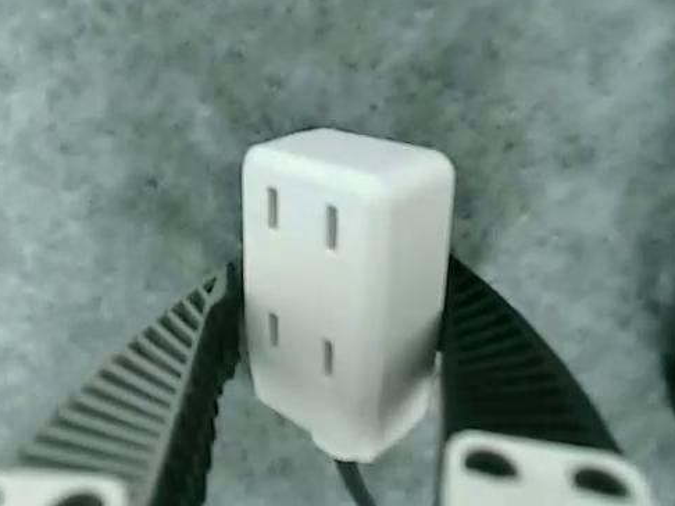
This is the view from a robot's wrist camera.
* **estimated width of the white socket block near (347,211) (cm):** 3
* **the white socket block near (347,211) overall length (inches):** 2
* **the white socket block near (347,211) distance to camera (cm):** 9
